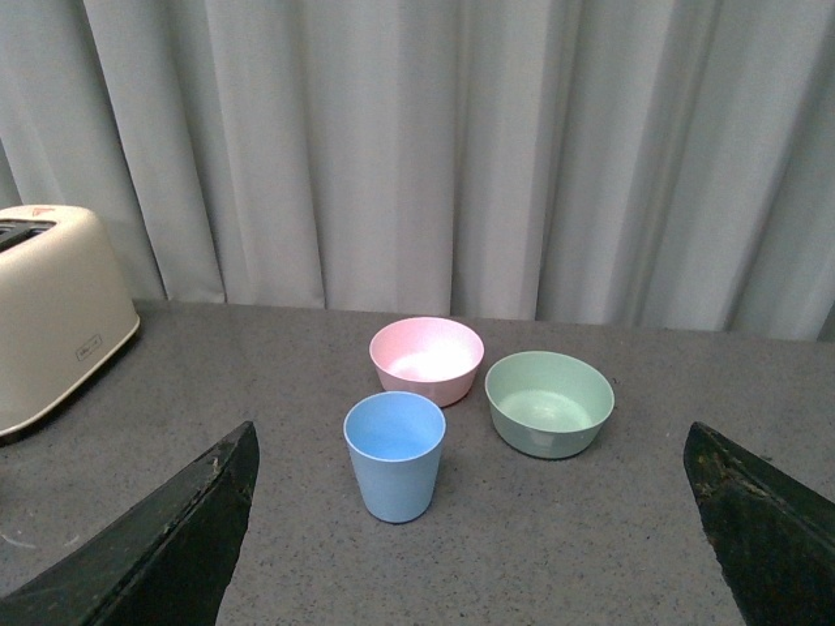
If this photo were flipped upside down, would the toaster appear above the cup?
no
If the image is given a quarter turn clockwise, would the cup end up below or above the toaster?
below
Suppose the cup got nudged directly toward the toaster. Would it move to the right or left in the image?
left
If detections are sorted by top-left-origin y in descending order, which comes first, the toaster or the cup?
the cup
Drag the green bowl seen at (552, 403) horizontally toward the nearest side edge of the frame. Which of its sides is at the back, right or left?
left
